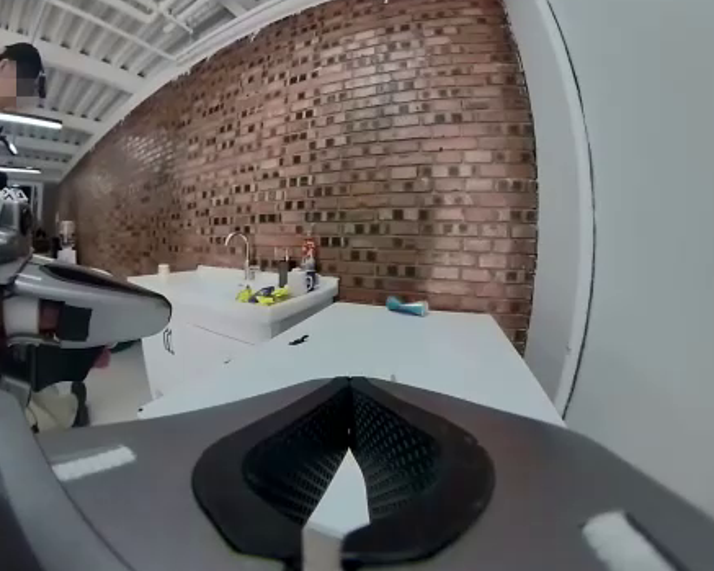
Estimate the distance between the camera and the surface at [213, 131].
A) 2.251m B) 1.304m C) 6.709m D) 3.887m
B) 1.304m
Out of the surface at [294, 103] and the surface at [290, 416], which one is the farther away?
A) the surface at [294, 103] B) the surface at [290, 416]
A) the surface at [294, 103]
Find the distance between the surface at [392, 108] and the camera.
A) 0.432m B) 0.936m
B) 0.936m
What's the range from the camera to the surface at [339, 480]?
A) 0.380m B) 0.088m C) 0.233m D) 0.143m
C) 0.233m
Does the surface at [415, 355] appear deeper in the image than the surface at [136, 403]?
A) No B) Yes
A) No
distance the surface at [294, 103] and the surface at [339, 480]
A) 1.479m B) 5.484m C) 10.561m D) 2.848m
A) 1.479m
